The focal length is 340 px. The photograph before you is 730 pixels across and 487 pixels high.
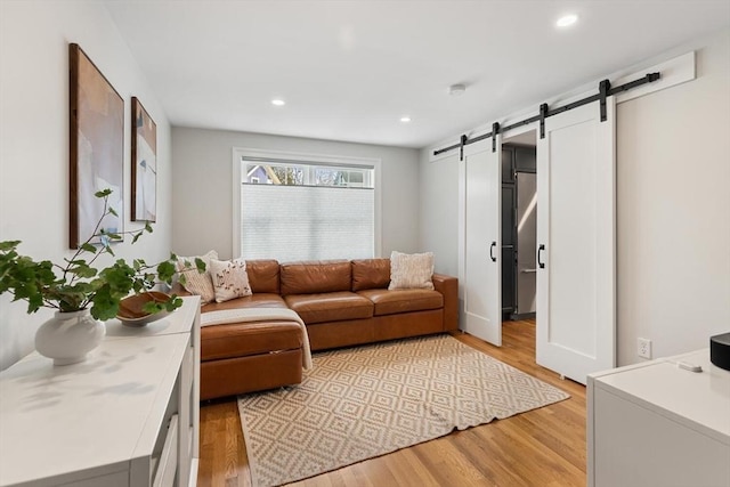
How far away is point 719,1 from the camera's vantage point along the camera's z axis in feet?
5.64

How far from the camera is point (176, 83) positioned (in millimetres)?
2705

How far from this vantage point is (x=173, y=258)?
1246 millimetres

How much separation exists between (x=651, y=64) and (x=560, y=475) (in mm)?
2598

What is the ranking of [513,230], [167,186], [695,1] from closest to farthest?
[695,1] < [167,186] < [513,230]

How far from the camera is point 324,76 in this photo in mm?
2596

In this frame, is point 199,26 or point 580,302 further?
point 580,302

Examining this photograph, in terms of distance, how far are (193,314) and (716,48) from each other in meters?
3.15

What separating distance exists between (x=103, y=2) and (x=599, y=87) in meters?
3.17

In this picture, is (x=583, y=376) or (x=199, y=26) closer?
(x=199, y=26)

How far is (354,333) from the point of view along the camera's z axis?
11.5 ft

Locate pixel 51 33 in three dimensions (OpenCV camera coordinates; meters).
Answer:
(-1.10, -0.74, 1.20)

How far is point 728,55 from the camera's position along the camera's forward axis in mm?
1930

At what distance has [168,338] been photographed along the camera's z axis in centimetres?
111

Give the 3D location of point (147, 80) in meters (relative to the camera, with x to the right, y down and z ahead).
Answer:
(-1.66, -1.24, 2.60)

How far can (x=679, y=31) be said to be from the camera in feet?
6.50

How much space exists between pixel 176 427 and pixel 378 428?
4.45 ft

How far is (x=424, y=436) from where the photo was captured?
203cm

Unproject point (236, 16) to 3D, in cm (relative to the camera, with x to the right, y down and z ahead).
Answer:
(-70, -123, 185)

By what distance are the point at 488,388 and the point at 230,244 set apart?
10.4 feet

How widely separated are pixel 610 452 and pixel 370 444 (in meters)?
1.29

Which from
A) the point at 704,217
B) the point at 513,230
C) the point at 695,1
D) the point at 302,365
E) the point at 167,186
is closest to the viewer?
the point at 695,1
